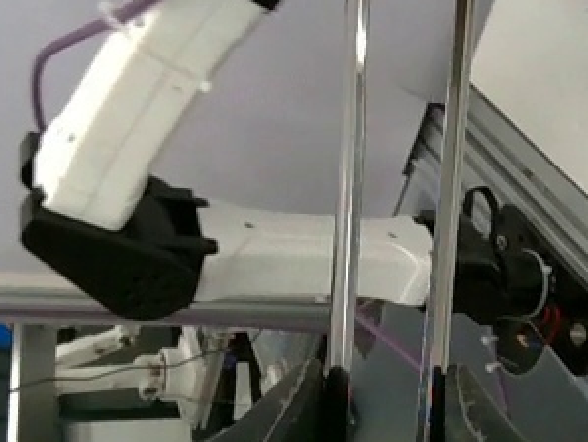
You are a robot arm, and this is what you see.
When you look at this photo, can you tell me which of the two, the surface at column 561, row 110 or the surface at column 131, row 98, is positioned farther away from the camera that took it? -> The surface at column 561, row 110.
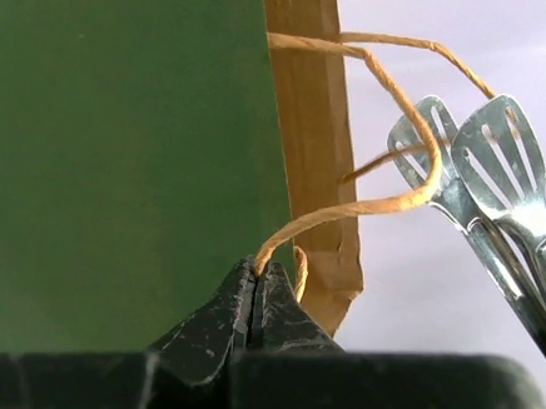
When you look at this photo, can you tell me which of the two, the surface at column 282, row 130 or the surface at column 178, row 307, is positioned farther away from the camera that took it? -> The surface at column 282, row 130.
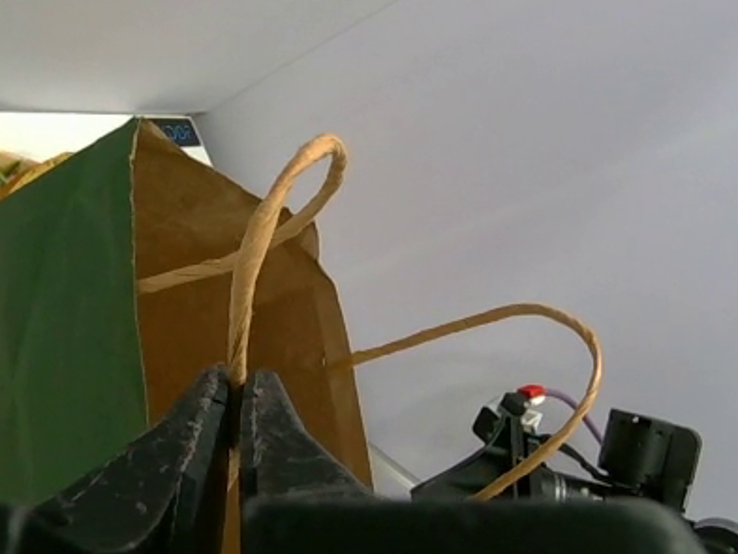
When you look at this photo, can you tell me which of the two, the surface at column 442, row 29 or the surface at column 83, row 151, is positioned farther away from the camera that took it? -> The surface at column 442, row 29.
